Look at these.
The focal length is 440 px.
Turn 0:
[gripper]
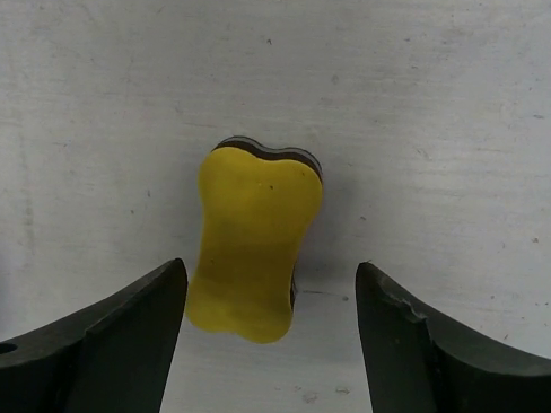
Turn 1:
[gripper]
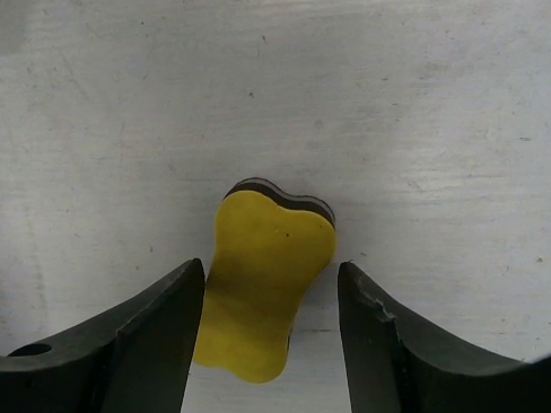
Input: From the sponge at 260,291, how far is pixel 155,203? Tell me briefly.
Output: That's roughly 0.052 meters.
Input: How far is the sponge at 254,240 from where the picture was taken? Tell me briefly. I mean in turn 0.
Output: I'd say 0.147 meters.
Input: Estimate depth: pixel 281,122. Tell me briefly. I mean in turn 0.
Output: About 0.151 meters from the camera.
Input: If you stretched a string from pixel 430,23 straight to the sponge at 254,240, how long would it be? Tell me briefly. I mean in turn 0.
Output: Looks like 0.087 meters.
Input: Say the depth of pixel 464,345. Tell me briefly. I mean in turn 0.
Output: 0.078 meters or so.
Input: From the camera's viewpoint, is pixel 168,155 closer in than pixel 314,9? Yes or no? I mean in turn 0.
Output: no
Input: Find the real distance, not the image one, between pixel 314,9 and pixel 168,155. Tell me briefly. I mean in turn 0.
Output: Looks like 0.069 meters.
